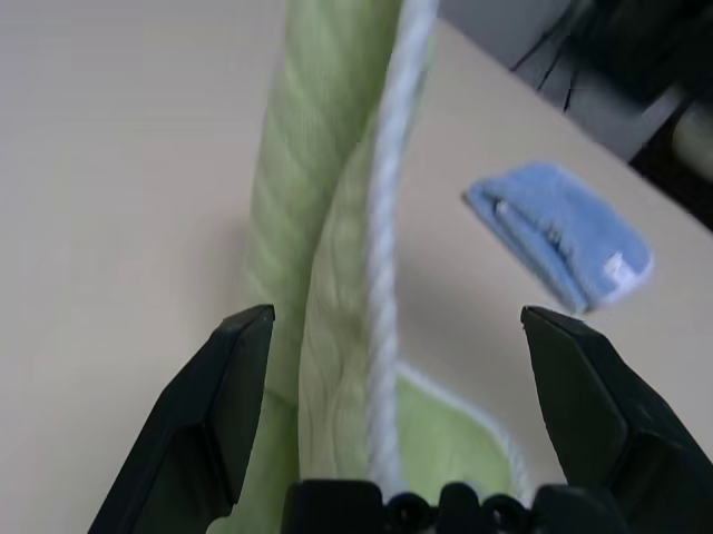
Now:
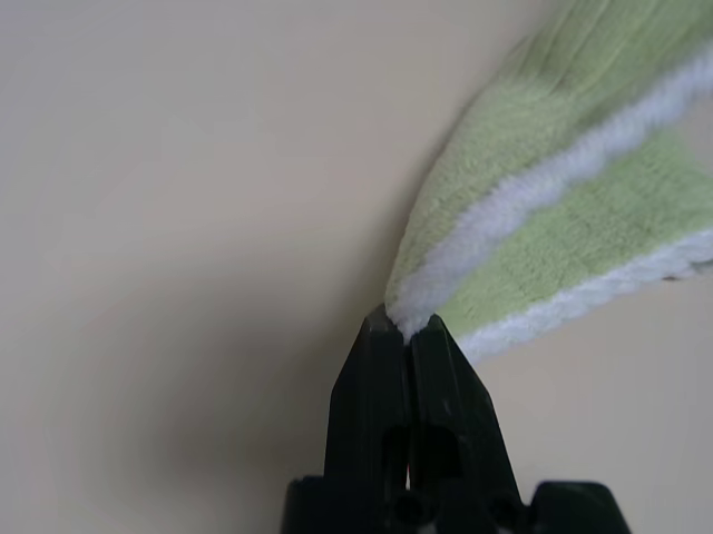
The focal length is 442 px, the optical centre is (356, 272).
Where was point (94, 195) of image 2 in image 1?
out of view
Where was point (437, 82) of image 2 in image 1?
[156, 326]
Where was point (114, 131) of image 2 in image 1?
out of view
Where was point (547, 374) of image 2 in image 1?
out of view
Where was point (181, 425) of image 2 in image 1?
out of view
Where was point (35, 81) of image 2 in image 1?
out of view
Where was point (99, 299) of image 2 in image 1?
out of view
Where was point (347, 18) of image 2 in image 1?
[103, 269]
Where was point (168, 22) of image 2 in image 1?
out of view
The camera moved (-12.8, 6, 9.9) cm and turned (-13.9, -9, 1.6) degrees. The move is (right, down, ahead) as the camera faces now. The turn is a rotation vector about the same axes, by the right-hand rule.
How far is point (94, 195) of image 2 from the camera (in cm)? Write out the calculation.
Same point in image 1: out of view, so can't triangulate
Depth by eye ≈ 16.7 cm
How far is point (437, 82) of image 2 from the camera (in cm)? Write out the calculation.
Same point in image 1: (156, 326)
Lens distortion: small
Without the rotation = (156, 326) rotated by (13.9, 9, -1.6) degrees = (235, 222)
Disparity in x = 235 - 437 = -202 px
Pixels from centre = 235 - 356 = -121 px
Depth = (focal length * move right - pixels from centre * move ahead) / disparity = (442 * (-12.8) - (-121) * 9.9) / (-202) = (-5657.6 - (-1197.9)) / (-202) = -4459.7 / (-202) = 22.1 cm
